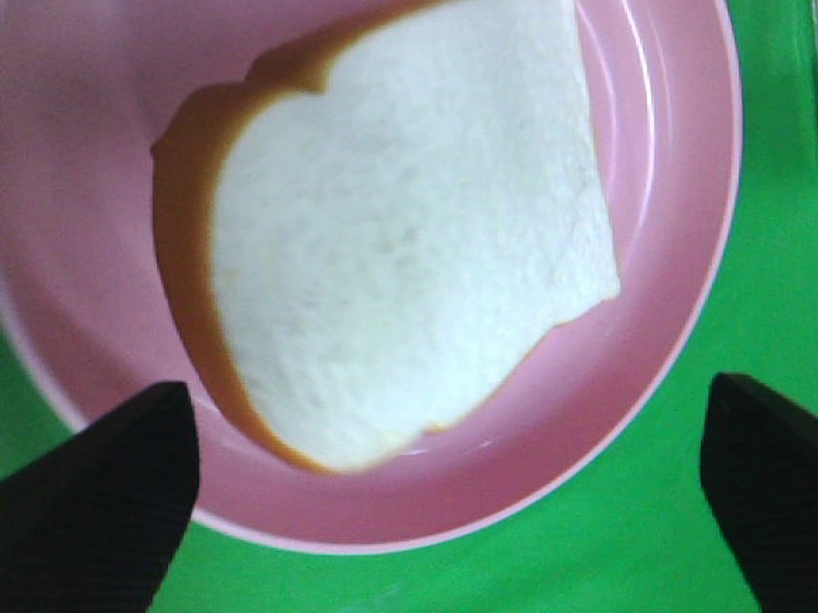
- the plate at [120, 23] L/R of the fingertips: left
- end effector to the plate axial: 0.069 m
